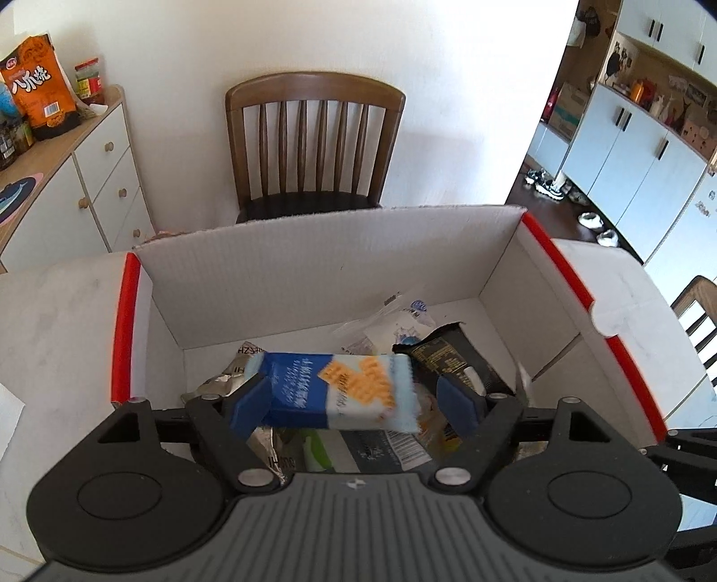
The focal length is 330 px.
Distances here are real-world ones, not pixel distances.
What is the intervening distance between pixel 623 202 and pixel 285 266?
2.344 m

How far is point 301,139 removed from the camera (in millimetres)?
835

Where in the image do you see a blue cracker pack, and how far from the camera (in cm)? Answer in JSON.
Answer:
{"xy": [332, 390], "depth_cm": 14.3}

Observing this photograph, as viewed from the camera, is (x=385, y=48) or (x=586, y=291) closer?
(x=586, y=291)

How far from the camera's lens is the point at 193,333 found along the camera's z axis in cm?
22.5

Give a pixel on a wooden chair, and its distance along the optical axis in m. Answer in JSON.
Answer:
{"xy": [314, 134], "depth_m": 0.837}

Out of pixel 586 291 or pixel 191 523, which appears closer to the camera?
pixel 191 523

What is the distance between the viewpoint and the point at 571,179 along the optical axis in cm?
202.1

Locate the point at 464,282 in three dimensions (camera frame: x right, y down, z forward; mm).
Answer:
(97, -14, 283)

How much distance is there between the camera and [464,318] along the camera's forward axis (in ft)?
0.967

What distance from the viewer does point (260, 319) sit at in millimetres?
238

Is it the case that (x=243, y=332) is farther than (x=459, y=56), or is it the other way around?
(x=459, y=56)

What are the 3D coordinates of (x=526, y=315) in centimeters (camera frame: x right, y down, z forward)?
(14.1, 1.4, 24.9)

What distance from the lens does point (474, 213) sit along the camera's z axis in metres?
0.220

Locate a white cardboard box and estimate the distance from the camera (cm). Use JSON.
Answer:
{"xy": [314, 269], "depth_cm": 21.6}

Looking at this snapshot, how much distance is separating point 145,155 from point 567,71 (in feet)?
9.587

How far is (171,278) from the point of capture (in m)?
0.181

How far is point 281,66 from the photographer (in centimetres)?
68.1

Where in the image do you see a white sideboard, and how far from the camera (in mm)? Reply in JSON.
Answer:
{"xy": [90, 179], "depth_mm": 500}

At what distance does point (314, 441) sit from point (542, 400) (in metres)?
0.186

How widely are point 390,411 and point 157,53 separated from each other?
35.87 inches
